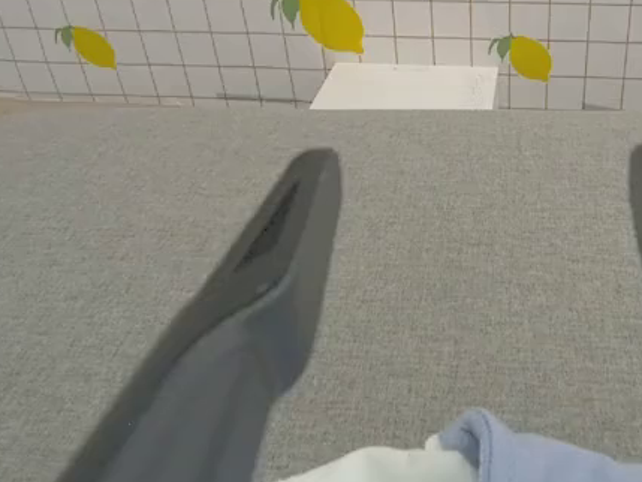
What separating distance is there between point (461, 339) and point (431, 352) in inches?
0.48

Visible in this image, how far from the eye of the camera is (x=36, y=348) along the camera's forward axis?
310 millimetres

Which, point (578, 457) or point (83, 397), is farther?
point (83, 397)

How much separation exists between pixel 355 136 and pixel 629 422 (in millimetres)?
216

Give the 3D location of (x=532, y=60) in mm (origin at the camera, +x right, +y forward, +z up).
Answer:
(248, 839, 214)

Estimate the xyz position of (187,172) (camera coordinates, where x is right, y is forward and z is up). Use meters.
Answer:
(-0.067, 0.392, 0.036)

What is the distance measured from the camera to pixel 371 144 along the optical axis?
389mm

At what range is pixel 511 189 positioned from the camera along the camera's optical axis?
34.1 centimetres

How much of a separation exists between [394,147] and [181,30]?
2.074 feet

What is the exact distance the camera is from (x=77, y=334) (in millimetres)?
312

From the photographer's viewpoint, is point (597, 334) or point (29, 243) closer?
point (597, 334)

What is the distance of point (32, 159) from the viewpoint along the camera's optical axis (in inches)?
16.94

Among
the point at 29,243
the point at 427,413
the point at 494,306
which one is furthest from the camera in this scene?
the point at 29,243

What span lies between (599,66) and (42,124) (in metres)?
0.620

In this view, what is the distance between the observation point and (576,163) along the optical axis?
1.149 feet

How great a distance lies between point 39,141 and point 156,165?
0.290 ft

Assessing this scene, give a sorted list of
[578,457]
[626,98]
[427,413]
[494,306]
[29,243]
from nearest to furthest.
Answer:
[578,457], [427,413], [494,306], [29,243], [626,98]

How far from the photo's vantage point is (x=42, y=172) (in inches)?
16.40

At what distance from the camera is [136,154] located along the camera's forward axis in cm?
41.6

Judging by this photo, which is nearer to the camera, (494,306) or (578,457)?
(578,457)

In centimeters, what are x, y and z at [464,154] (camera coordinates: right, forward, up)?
(7.2, 37.0, 4.4)

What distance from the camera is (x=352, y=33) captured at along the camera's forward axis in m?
0.880

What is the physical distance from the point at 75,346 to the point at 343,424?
0.113 m
